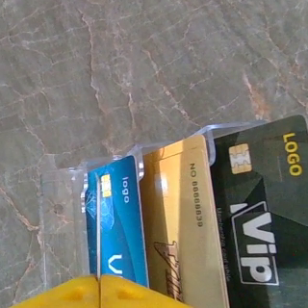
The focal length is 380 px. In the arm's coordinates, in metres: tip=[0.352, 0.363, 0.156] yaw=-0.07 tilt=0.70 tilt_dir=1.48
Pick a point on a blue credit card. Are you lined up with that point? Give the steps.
Blue credit card: at (116, 223)
Going straight down, the gripper lands at: (99, 270)
Offset right in the image ≈ 0.007 m
Offset up in the image ≈ 0.023 m
Image right, in the arm's axes = (cos(yaw), sin(yaw)) = (cos(-0.07), sin(-0.07)) = (0.998, -0.070)
Image up, in the arm's axes = (-sin(yaw), cos(yaw)) = (0.070, 0.998)
Move = offset right × image right + offset up × image up = 0.007 × (0.998, -0.070) + 0.023 × (0.070, 0.998) = (0.009, 0.022) m
New position = tip + move = (0.352, 0.363) + (0.009, 0.022) = (0.361, 0.385) m
Length of the move = √(0.009² + 0.022²) = 0.024 m
Lined up (within 0.02 m)? 0.024 ≥ 0.02, so no
